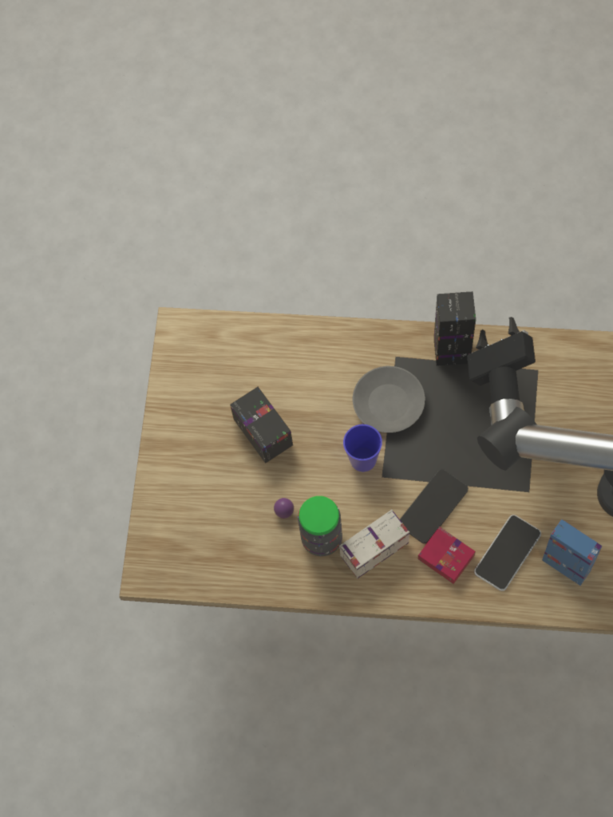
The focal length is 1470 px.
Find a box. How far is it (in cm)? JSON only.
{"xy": [262, 424], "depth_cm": 306.1}
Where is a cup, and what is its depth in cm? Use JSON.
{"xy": [362, 447], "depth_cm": 311.6}
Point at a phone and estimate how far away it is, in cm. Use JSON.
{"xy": [508, 553], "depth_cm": 301.0}
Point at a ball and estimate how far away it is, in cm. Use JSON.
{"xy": [283, 507], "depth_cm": 303.5}
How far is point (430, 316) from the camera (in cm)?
416.7
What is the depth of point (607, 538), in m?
3.02
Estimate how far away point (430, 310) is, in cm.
417.4
